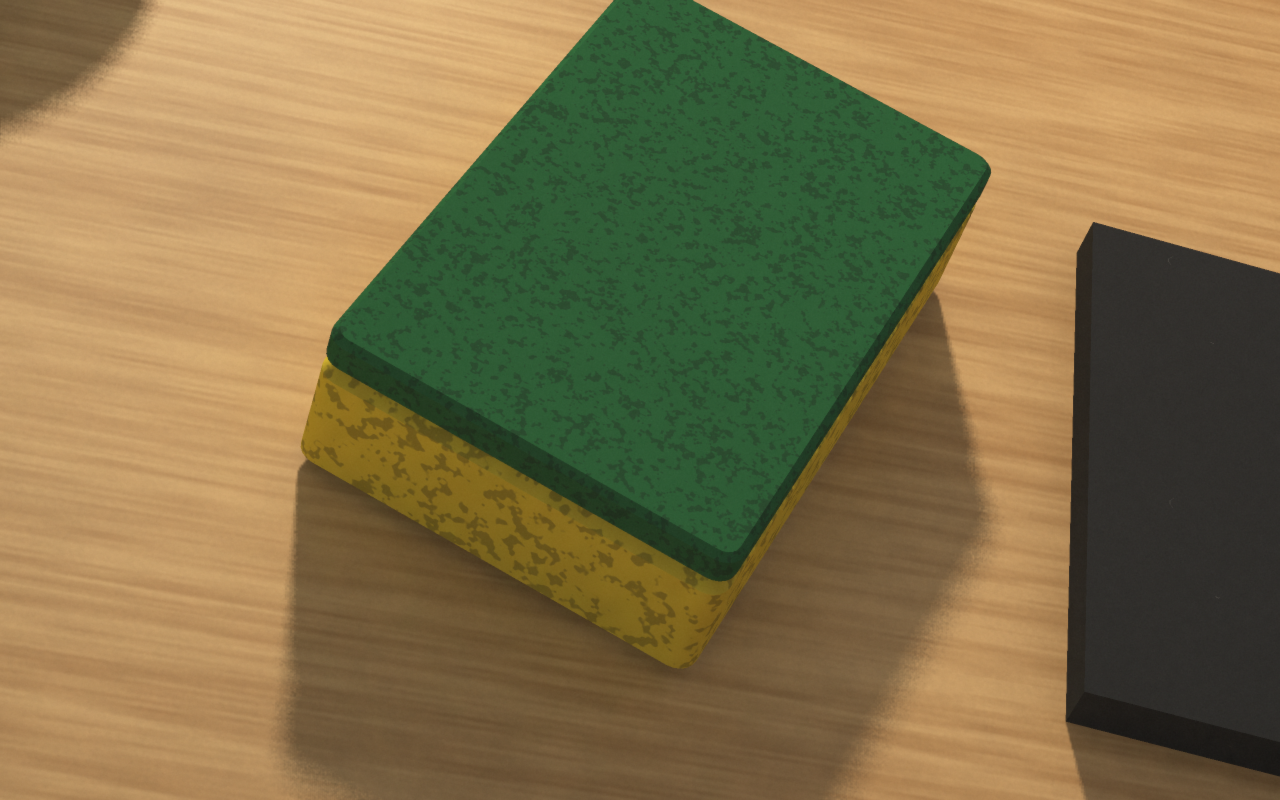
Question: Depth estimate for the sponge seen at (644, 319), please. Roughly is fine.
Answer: 42 cm

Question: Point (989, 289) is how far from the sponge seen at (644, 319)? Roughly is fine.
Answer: 8 cm

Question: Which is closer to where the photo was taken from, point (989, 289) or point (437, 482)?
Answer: point (437, 482)

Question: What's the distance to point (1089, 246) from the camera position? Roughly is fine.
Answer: 48 cm

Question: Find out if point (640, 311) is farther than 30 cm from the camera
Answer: yes

